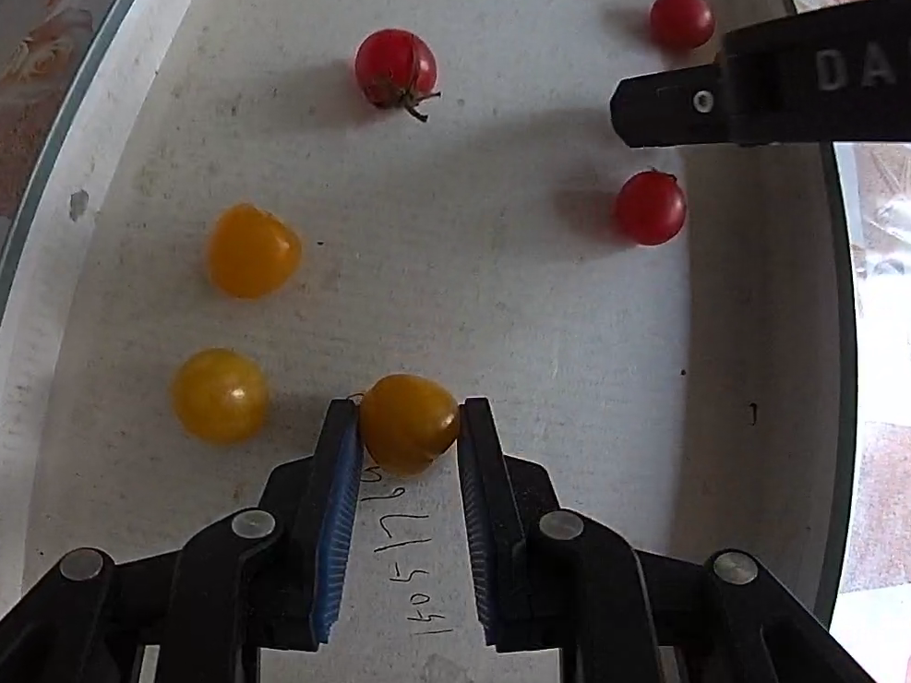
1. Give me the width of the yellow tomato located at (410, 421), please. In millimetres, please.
22 mm
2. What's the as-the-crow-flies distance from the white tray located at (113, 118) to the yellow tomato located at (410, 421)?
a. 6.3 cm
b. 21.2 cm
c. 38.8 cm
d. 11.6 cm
d. 11.6 cm
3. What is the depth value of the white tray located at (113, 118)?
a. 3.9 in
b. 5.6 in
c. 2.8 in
b. 5.6 in
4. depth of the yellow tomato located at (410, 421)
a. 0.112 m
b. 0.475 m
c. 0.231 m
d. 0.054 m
a. 0.112 m
